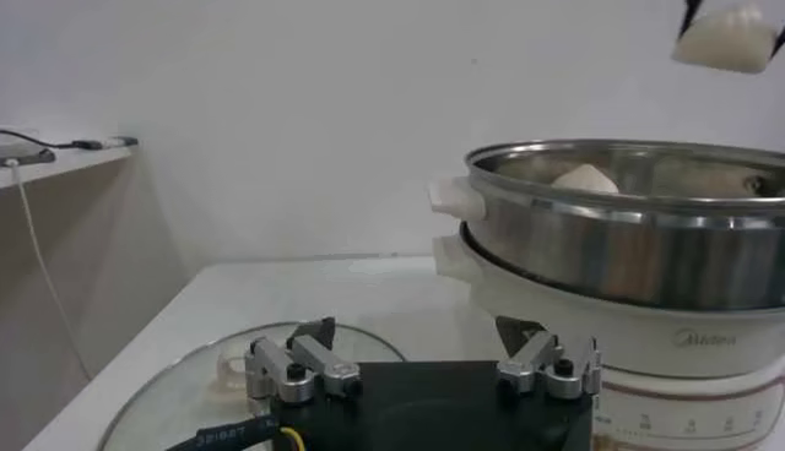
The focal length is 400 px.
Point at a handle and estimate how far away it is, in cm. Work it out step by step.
Position in the image: (456, 201)
Edges: (429, 198), (482, 198)
Apparent size = 482 - 429 = 53 px
Physical size ≈ 4.6 cm
Distance from the camera = focal length * physical size / apparent size = 400 * 4.6 / 53 = 34.7 cm
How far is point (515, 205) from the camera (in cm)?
30.0
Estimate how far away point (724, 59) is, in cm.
33.4
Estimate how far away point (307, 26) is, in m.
0.597
